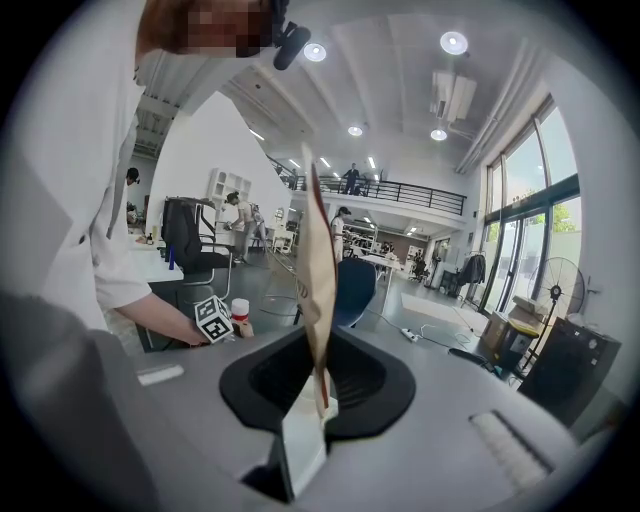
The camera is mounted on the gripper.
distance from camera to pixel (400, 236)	790.1 cm.
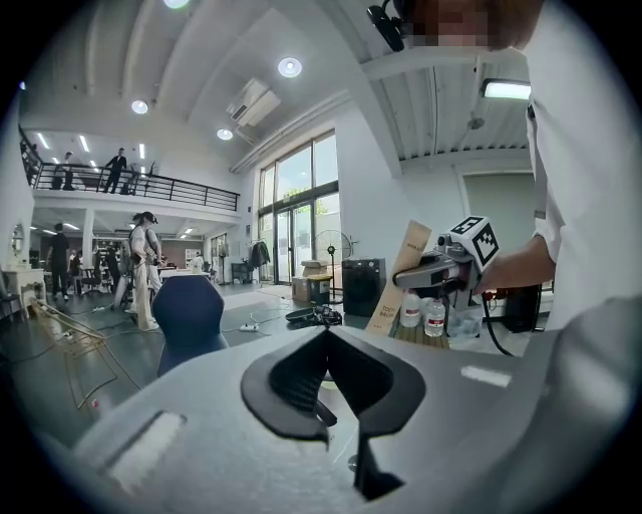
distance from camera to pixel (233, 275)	529.9 cm.
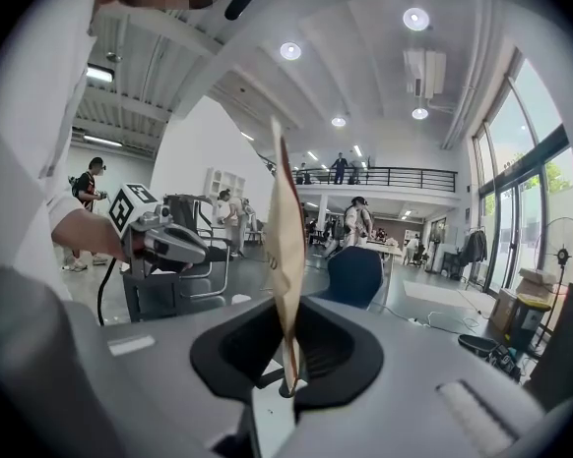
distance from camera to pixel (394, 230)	711.0 cm.
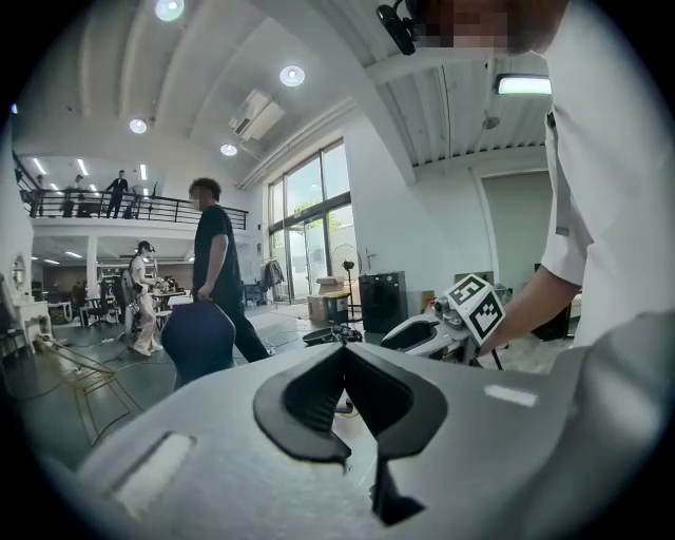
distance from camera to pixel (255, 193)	549.6 cm.
